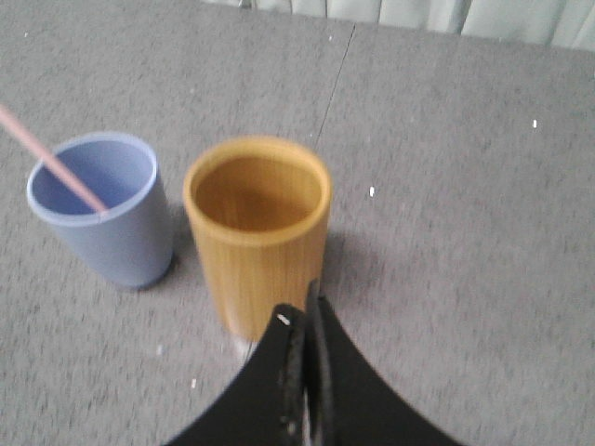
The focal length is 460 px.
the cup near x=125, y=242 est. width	11 centimeters
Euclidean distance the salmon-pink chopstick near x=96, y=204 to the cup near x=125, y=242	4 centimeters
